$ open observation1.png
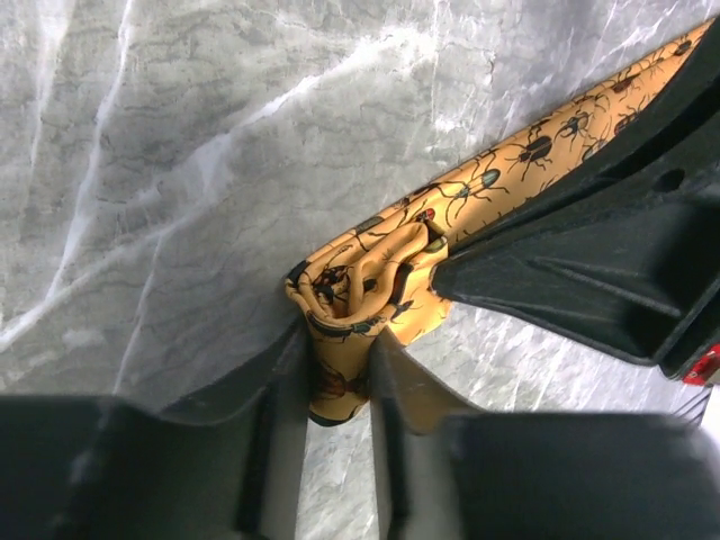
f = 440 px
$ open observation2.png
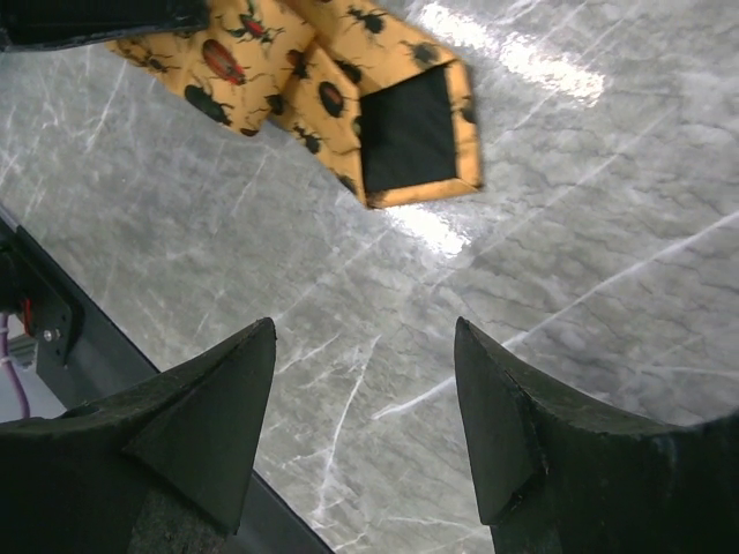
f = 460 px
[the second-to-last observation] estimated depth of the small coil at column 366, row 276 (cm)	15
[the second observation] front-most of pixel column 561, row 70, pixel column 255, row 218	pixel column 561, row 70
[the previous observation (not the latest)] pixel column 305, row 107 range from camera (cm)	13
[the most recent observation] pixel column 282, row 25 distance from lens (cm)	20
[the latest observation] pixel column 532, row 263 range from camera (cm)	19
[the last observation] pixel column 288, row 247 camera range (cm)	26
